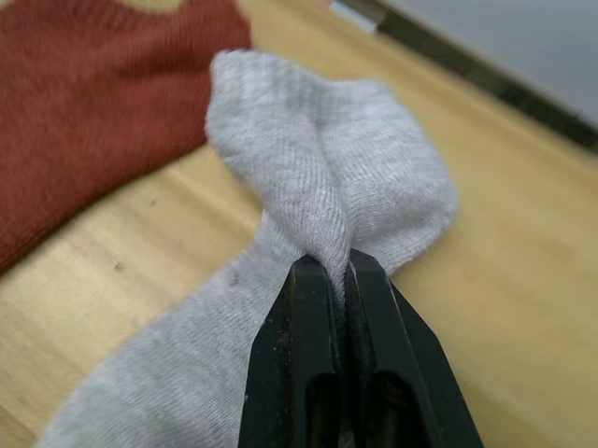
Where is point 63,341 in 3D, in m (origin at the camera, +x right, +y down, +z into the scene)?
(-0.068, 0.034, 0.102)

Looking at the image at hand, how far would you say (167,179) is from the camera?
12.3 centimetres

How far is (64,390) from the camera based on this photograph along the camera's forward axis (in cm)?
9.7

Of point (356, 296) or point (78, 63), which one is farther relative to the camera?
point (78, 63)

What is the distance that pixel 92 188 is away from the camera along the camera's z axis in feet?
0.394

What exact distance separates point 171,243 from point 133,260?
0.013m

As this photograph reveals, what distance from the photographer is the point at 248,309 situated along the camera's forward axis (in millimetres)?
97

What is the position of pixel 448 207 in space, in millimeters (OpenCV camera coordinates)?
(48, -4, 119)

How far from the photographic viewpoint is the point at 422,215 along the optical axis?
115 mm

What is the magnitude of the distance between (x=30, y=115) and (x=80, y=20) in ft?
0.161

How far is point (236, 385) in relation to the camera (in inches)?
3.33

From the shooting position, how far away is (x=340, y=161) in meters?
0.113

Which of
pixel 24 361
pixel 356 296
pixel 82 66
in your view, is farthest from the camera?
pixel 82 66

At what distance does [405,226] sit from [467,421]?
0.213ft

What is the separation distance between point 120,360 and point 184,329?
0.016 meters

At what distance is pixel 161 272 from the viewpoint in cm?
11.4

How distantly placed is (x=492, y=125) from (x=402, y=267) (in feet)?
0.297

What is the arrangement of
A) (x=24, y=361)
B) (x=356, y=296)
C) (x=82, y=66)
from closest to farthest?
(x=356, y=296) → (x=24, y=361) → (x=82, y=66)

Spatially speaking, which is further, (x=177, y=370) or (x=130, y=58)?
(x=130, y=58)

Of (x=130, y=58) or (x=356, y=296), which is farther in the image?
(x=130, y=58)

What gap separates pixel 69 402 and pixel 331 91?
114 millimetres

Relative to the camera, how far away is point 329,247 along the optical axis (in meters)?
0.087

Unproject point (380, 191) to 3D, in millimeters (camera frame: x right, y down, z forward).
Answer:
(24, -9, 107)
